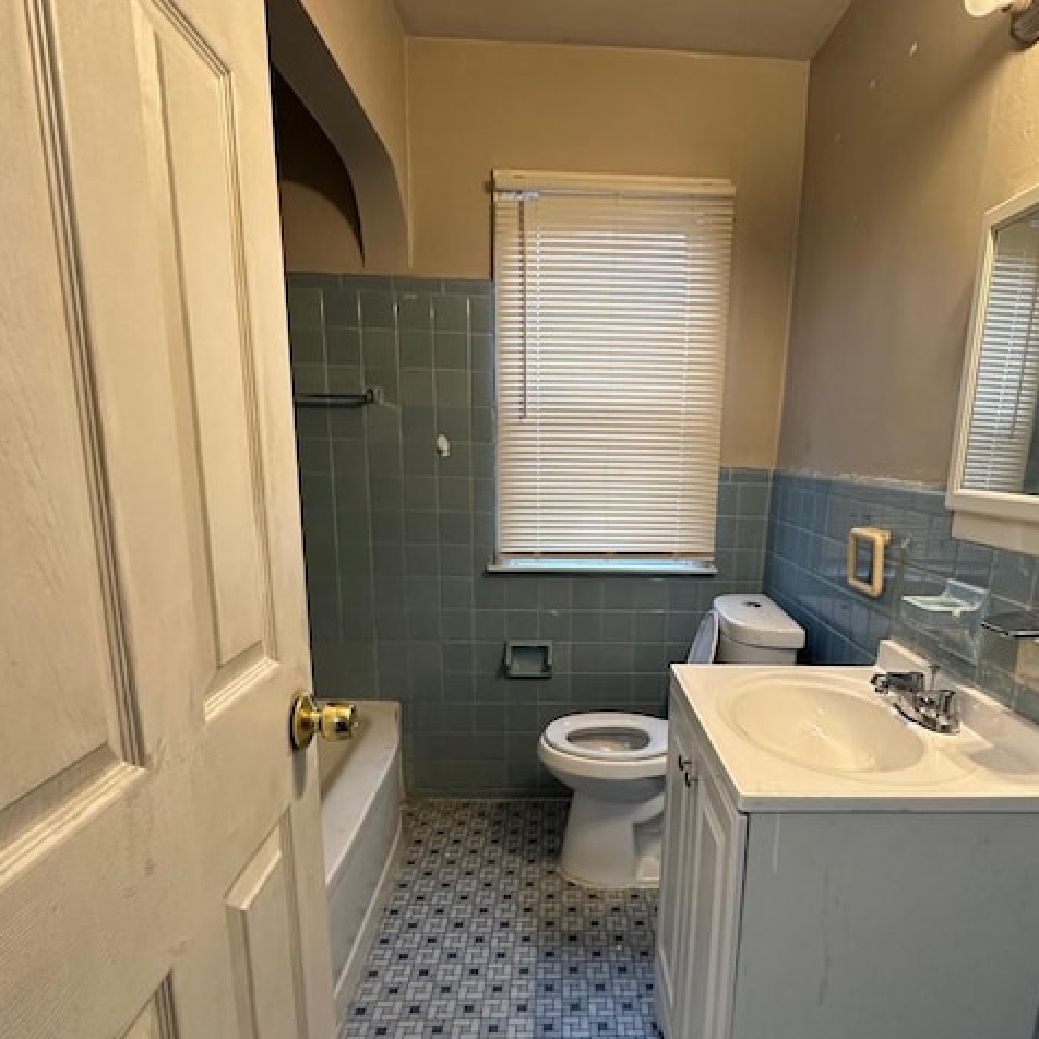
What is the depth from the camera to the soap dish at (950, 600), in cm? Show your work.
Opposite edges: (903, 595), (983, 613)
True size parallel to the image plane ≈ 15.2 cm
Size in the image = √((983 - 903)² + (613 - 595)²) = 82 px
Focal length ≈ 740 px
Distance = focal length × true size / size in the image = 740 × 15.2 / 82 = 137.2 cm
